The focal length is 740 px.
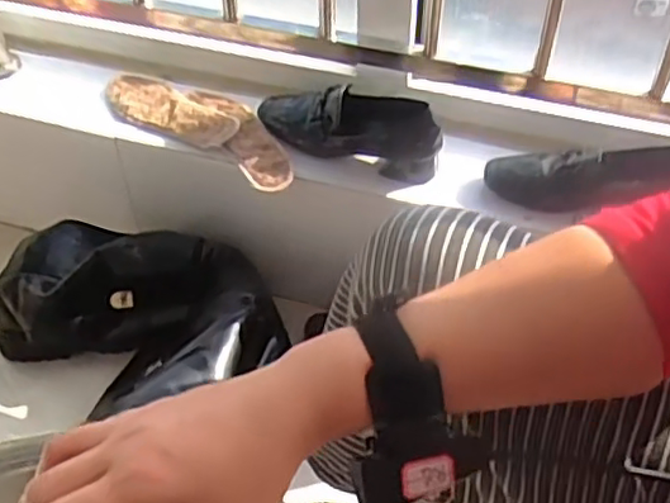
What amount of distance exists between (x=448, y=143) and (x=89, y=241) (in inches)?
20.10

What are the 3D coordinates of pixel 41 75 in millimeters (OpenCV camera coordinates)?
(-454, -272, 1143)

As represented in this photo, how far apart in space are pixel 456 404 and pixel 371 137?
1.979 feet

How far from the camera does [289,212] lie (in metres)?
0.973

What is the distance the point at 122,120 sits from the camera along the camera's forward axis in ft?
3.378

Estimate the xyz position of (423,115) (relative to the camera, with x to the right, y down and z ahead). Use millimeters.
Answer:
(108, -165, 891)

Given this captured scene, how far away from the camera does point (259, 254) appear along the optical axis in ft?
3.435

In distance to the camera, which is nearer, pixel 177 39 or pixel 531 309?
pixel 531 309

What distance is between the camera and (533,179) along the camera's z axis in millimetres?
865

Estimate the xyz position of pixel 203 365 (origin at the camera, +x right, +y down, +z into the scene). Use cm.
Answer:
(-14.7, 12.7, 82.6)

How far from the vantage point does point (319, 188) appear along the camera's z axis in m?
0.931

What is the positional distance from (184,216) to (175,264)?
97mm

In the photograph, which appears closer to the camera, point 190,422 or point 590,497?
point 190,422

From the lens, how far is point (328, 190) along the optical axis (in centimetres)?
92.8

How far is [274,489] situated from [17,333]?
775mm

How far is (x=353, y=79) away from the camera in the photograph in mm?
1017

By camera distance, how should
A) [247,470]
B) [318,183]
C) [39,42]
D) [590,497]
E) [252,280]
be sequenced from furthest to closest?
[39,42]
[252,280]
[318,183]
[590,497]
[247,470]

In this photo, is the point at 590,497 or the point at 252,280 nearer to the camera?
the point at 590,497

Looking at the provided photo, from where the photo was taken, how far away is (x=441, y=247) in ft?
1.422

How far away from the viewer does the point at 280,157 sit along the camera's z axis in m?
0.957

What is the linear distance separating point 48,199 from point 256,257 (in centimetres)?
37.3

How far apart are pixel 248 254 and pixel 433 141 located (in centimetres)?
31.8

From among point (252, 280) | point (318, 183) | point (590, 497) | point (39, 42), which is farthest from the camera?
point (39, 42)
